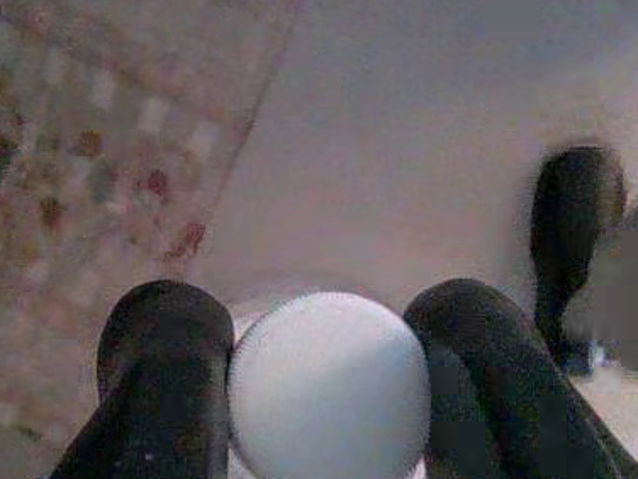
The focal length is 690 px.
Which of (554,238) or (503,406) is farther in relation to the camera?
(554,238)

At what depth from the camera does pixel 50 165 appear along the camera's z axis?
663 millimetres

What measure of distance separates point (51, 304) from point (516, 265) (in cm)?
45.4

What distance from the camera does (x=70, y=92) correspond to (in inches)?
25.65

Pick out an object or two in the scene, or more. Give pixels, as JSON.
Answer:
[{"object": "white-capped clear bottle", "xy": [328, 396]}]

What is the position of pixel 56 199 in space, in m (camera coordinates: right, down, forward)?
(-0.259, -0.039, 0.667)

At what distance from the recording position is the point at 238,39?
0.629 meters

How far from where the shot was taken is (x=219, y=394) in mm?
79

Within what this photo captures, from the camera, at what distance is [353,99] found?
62.5 centimetres

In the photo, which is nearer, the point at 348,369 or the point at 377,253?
the point at 348,369

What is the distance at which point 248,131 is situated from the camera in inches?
25.17

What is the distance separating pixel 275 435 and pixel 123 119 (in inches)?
23.99

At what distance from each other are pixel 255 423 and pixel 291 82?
0.569 meters

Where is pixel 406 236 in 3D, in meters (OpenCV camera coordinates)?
(0.079, -0.002, 0.633)

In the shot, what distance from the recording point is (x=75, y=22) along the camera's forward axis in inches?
25.29

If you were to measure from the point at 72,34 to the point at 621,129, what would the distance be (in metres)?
0.498

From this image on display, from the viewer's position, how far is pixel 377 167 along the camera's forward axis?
2.063 ft
